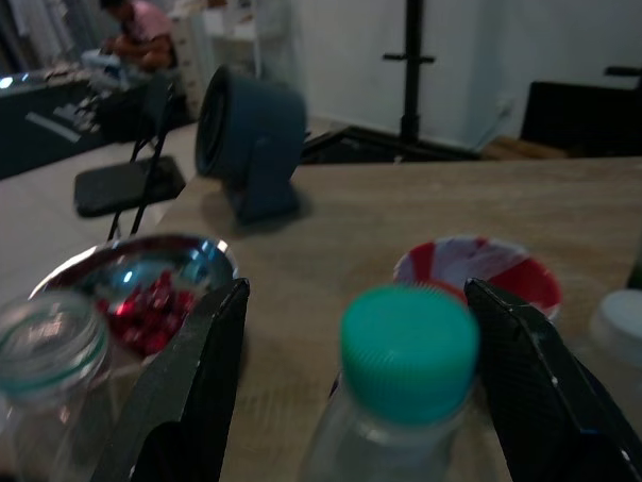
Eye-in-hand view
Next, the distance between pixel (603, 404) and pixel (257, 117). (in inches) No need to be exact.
18
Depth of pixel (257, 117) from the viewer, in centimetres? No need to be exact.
49
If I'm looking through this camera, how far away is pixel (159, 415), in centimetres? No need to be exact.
6
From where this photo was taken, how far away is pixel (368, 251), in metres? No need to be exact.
0.48
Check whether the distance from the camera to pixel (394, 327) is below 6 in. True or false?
True.
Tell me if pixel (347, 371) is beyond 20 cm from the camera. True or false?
False.
